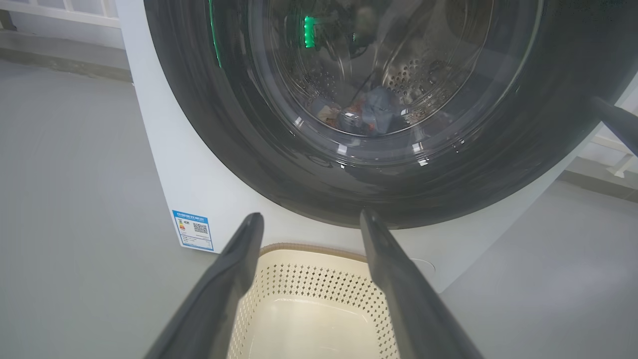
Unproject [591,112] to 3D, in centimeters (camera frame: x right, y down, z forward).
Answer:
(26.3, -6.0, 22.1)

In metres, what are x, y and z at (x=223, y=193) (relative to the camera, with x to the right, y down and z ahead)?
(-0.154, 0.030, 0.383)

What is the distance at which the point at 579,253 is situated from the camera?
0.720 m

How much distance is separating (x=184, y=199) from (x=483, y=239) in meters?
0.502

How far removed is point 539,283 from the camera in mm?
596

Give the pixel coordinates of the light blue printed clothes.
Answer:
(371, 112)

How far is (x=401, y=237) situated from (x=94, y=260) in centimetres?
58.5

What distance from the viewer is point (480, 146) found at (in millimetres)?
280

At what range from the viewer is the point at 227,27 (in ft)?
0.792

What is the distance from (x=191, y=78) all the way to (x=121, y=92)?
93.5 centimetres

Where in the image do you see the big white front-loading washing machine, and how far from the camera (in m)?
(199, 175), 0.365 m

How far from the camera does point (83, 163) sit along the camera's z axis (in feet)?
2.068

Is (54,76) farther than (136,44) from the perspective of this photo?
Yes

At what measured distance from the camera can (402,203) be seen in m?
0.315

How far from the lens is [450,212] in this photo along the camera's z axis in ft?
1.007

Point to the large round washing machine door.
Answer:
[399, 60]

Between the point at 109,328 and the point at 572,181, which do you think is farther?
the point at 572,181

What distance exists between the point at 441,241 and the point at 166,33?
463 millimetres

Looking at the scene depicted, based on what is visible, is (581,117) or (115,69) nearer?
(581,117)

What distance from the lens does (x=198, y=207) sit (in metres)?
0.409
